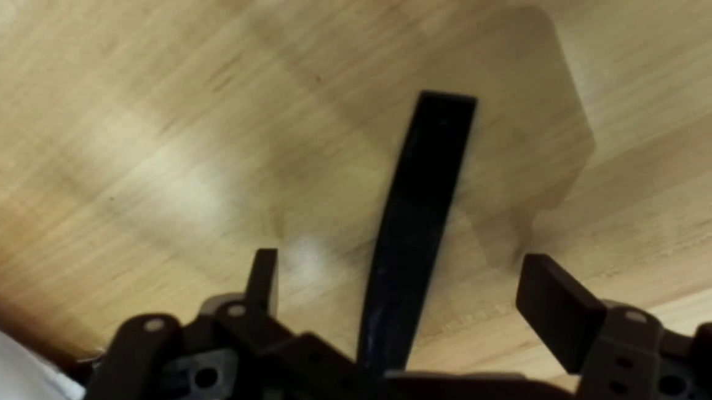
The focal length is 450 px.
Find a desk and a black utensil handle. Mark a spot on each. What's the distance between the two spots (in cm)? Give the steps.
Desk: at (171, 123), depth ~ 13.8 cm
Black utensil handle: at (420, 209), depth ~ 15.2 cm
Gap in the image plane ~ 8.3 cm
Depth gap = 15.2 - 13.8 = 1.4 cm
Total distance = sqrt(gap in the image plane**2 + depth gap**2) = sqrt(8.3**2 + 1.4**2) = 8.4 cm
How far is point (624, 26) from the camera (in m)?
0.115
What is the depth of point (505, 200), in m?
0.149
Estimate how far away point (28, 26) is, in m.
0.121
